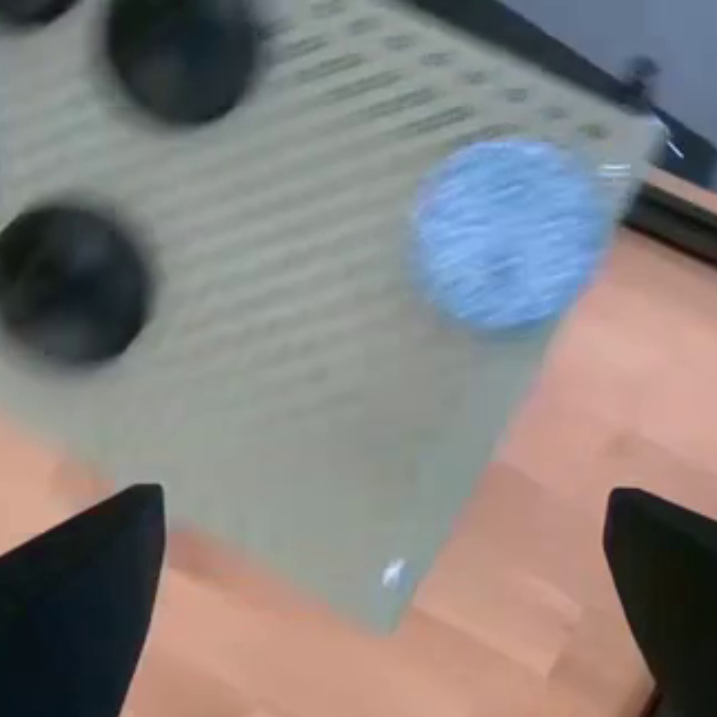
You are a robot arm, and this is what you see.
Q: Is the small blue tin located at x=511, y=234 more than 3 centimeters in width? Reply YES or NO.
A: YES
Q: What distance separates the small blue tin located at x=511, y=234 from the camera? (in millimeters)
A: around 229 millimeters
